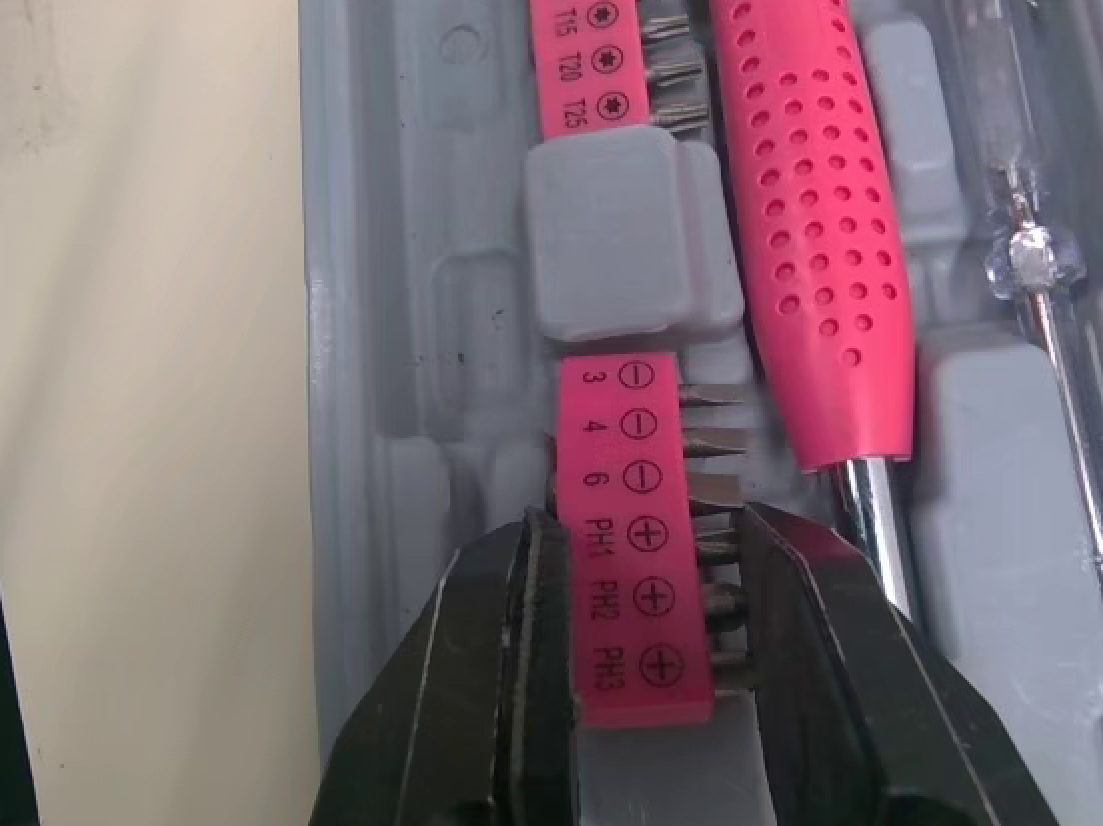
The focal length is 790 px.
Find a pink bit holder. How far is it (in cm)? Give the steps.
Position in the image: (633, 551)
Edges: (608, 355), (649, 727)
Size in the image = √((649 − 608)² + (727 − 355)²) = 374 px
Actual size ≈ 4.7 cm
Distance = focal length × actual size / size in the image = 790 × 4.7 / 374 = 9.9 cm
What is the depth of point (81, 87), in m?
0.14
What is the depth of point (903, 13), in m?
0.12
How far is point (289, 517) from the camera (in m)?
0.12
